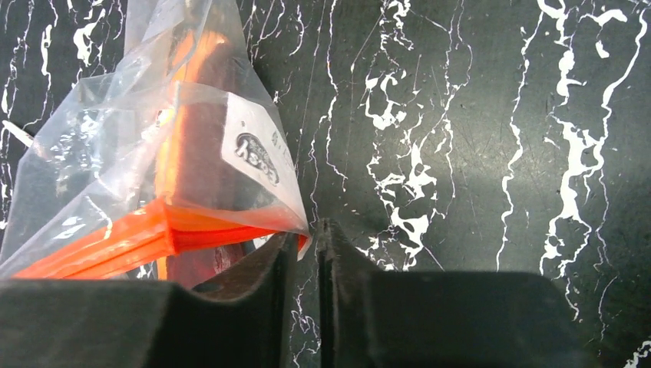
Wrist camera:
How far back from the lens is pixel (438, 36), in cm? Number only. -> 23.6
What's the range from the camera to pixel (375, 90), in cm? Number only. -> 25.0
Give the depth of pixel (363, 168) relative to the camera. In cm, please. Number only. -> 25.5
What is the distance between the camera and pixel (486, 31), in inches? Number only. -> 8.9
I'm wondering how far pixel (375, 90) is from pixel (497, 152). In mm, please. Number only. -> 97
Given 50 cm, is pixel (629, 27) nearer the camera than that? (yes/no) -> yes
